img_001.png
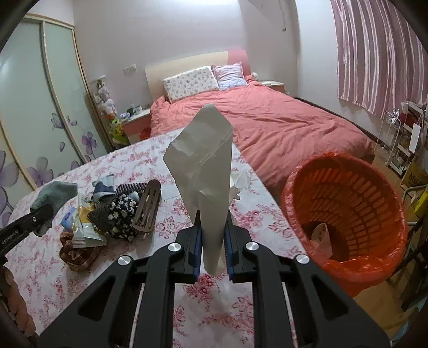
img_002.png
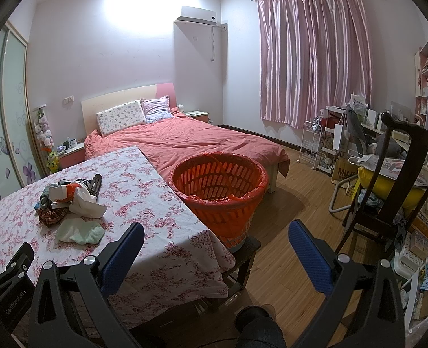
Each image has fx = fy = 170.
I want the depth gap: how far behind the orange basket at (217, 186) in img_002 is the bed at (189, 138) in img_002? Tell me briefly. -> 96.6 cm.
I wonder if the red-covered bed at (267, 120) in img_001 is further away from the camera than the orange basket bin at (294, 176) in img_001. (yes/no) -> yes
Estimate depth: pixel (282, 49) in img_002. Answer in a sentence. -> Its depth is about 195.0 cm.
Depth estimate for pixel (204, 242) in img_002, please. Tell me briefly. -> About 29.3 cm.
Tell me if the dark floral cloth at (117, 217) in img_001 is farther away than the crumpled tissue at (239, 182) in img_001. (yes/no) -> no
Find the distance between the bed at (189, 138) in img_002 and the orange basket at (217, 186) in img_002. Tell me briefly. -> ~106.6 cm
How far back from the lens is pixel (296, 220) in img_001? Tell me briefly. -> Maybe 21.1 cm.
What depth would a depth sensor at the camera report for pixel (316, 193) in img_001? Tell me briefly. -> Approximately 35.9 cm.
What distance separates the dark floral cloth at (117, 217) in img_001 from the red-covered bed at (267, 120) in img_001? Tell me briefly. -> Close to 111.7 cm.
